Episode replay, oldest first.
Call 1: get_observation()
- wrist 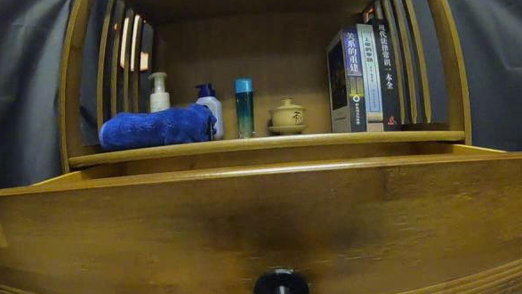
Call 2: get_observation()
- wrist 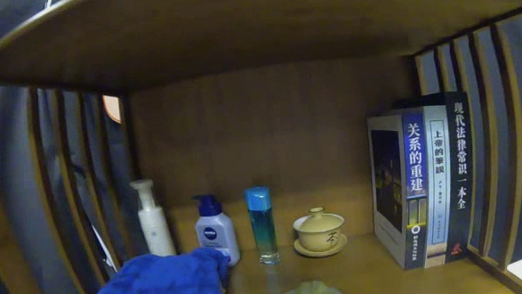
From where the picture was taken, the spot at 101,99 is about 43.9 centimetres away.
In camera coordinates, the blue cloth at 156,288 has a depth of 30.0 centimetres.
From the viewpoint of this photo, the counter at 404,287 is 29.7 centimetres away.
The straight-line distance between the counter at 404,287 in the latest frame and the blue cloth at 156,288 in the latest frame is 31.8 centimetres.
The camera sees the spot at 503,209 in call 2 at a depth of 26.4 centimetres.
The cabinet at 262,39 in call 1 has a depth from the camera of 69.1 centimetres.
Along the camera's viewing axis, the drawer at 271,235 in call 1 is 14.3 centimetres out.
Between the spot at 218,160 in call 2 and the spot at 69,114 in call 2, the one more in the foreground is the spot at 69,114 in call 2.
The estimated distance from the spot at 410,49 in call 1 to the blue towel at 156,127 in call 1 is 47.1 centimetres.
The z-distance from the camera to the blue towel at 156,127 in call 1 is 40.3 centimetres.
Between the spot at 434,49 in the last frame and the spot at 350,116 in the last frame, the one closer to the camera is the spot at 434,49 in the last frame.
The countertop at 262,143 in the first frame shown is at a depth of 33.3 centimetres.
